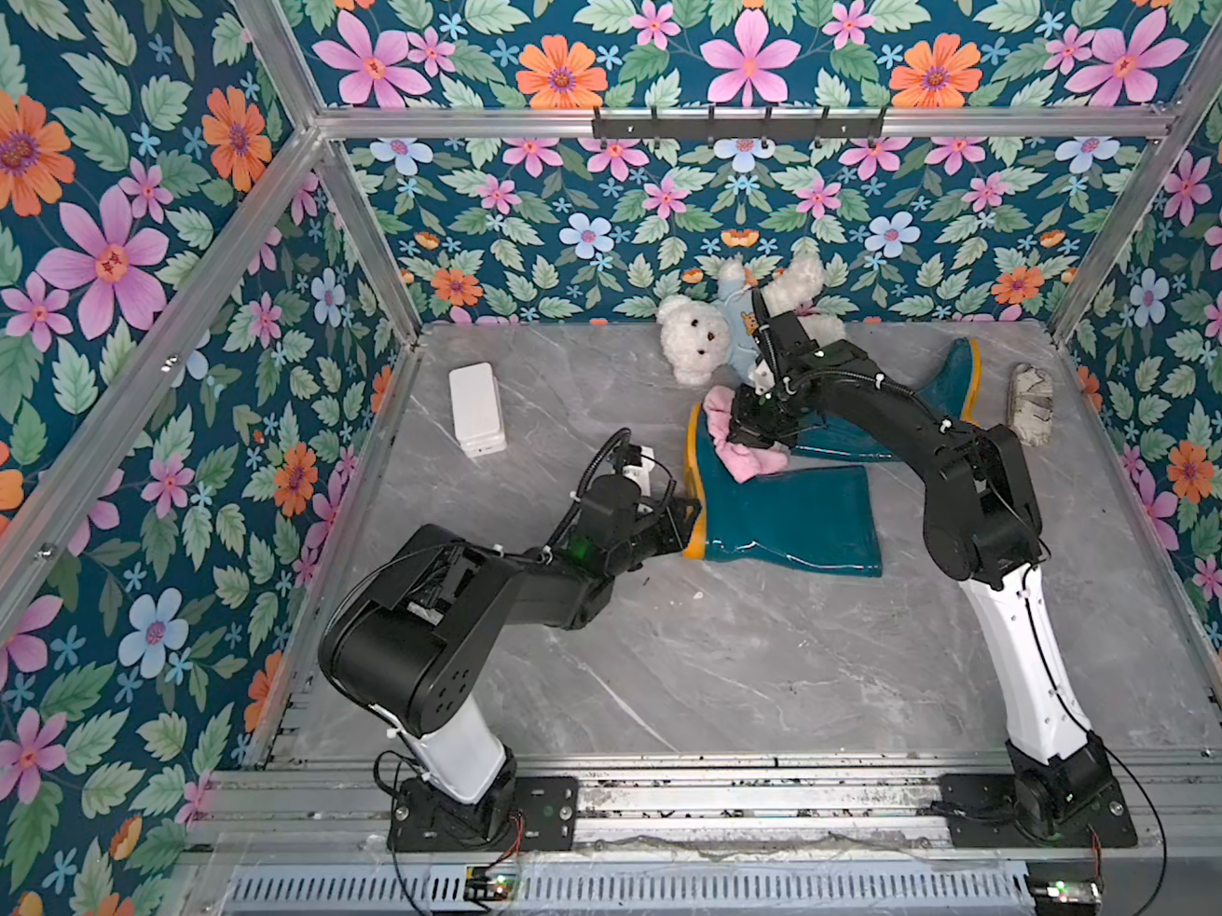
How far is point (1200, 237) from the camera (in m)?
0.930
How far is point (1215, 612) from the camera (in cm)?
91.5
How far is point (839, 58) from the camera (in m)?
0.894
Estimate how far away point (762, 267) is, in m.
1.164
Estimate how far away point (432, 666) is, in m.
0.466
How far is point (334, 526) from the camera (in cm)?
103.4
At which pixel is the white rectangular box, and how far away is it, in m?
(475, 390), 1.075 m
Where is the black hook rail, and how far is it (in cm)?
(768, 127), 93.0 cm
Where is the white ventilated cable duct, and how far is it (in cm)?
(242, 891), 71.3 cm
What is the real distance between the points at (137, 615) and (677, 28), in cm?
88.9
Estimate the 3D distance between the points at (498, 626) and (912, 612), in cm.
60.1
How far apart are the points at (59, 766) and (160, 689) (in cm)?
11.7
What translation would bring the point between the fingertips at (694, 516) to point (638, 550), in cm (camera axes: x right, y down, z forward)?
-6.6, 1.5, -13.1
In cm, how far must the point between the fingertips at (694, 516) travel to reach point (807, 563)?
16.5
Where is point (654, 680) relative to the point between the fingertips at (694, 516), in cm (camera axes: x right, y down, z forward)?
-4.9, 18.7, -9.2
